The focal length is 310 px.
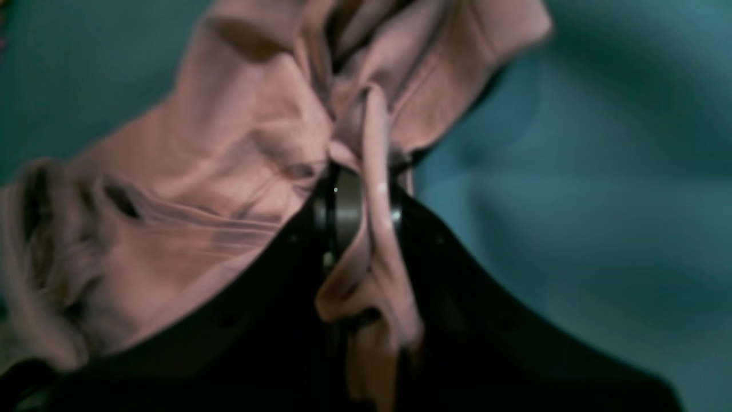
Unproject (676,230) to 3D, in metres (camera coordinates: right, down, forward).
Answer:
(0.080, 0.006, 0.080)

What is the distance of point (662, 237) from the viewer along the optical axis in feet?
0.267

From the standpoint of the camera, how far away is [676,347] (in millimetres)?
83

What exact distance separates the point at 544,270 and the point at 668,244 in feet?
0.100

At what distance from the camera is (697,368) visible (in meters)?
0.081

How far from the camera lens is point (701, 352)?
8.1 centimetres

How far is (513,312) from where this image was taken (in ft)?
0.194

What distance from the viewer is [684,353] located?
82 mm

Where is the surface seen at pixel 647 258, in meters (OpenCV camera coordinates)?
(0.075, 0.014, 0.083)

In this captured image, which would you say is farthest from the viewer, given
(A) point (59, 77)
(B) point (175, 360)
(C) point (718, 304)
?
(A) point (59, 77)

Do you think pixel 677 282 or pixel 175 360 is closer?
pixel 175 360

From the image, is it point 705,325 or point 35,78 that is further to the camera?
point 35,78

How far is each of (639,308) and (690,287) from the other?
0.042 feet

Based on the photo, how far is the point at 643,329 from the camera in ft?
0.281

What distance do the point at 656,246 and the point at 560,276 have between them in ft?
0.080

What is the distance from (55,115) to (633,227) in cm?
35.9

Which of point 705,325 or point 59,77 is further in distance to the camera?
point 59,77

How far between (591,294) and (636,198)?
0.030m

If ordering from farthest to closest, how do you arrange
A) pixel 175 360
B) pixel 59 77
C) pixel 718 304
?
pixel 59 77, pixel 718 304, pixel 175 360

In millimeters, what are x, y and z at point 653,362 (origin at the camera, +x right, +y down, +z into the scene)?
(80, 43, 86)

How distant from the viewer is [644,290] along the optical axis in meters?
0.085

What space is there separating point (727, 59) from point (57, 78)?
36.1 cm

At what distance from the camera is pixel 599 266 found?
8.9 cm
